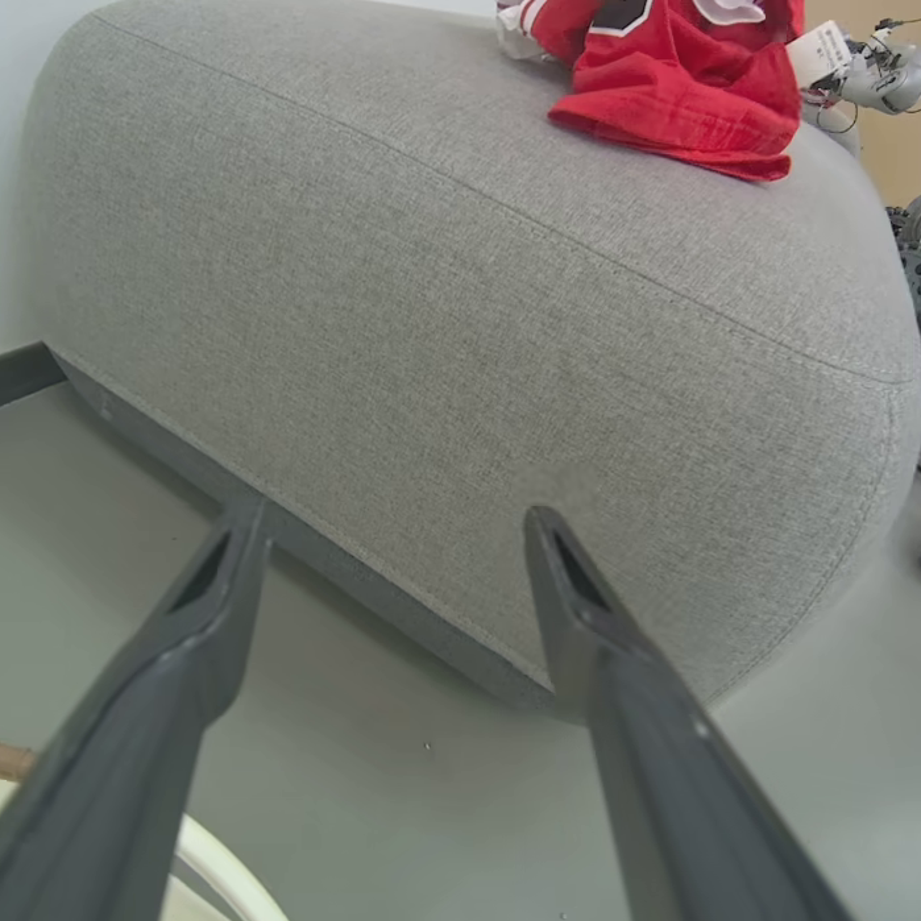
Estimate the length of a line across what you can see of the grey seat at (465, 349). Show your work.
Physical size: about 50.0 cm
Endpoints: (24, 204), (903, 494)
Size in the image = sqrt((903 - 24)^2 + (494 - 204)^2) = 926 px
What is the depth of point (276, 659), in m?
0.445
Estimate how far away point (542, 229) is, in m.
0.281
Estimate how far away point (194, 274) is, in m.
0.346
